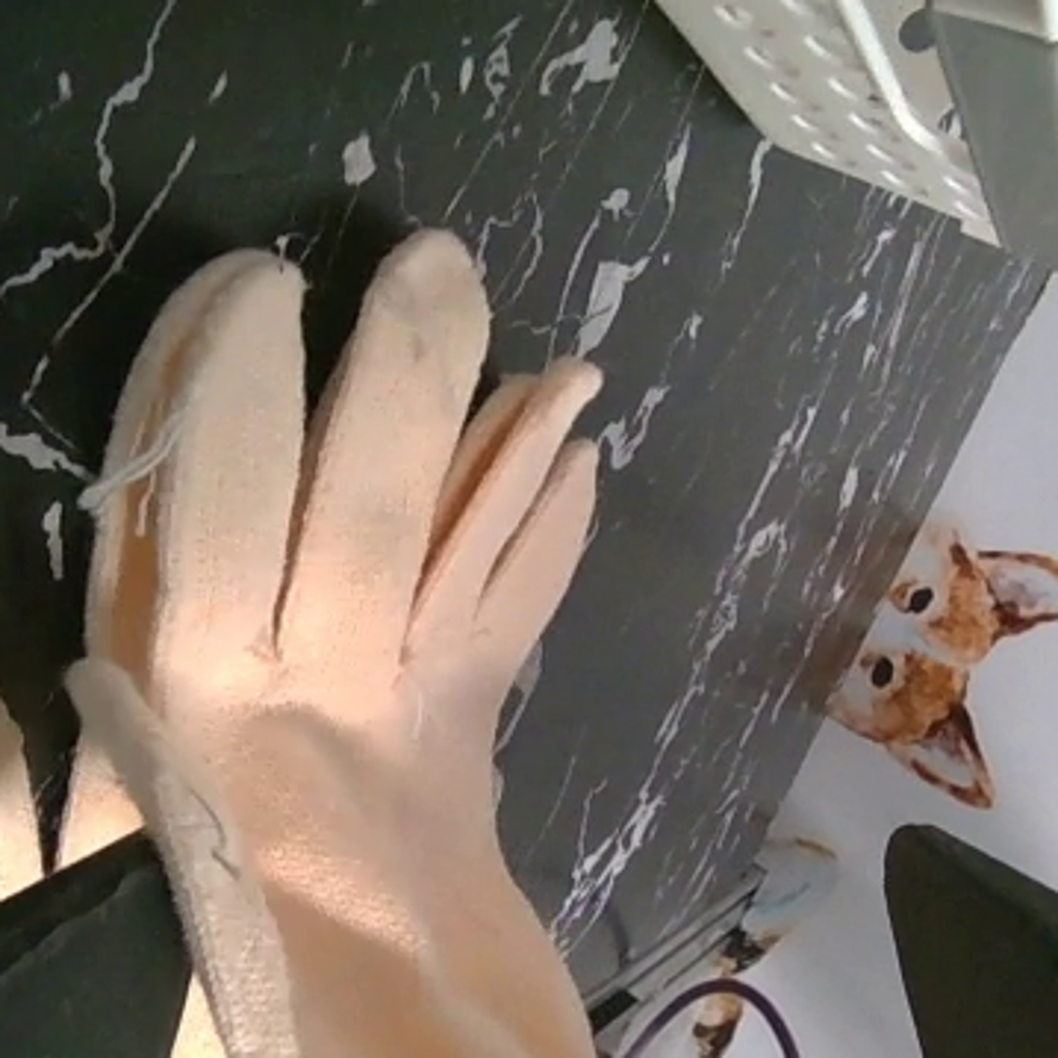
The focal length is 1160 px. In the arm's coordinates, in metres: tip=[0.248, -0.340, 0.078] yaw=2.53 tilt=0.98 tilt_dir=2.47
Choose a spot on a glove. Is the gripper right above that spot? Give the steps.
Glove: pixel (346, 582)
Spot straight below the gripper: (250, 672)
Offset right in the image ≈ 0.021 m
Offset up in the image ≈ 0.001 m
Image right, in the arm's axes = (cos(yaw), sin(yaw)) = (cos(2.53), sin(2.53)) = (-0.819, 0.574)
Image up, in the arm's axes = (-sin(yaw), cos(yaw)) = (-0.574, -0.819)
Move = offset right × image right + offset up × image up = 0.021 × (-0.819, 0.574) + 0.001 × (-0.574, -0.819) = (-0.018, 0.011) m
Target = tip + move = (0.248, -0.340) + (-0.018, 0.011) = (0.230, -0.329) m
Length of the move = √((-0.018)² + 0.011²) = 0.021 m
Lined up (within 0.02 m)? 0.021 ≥ 0.02, so no
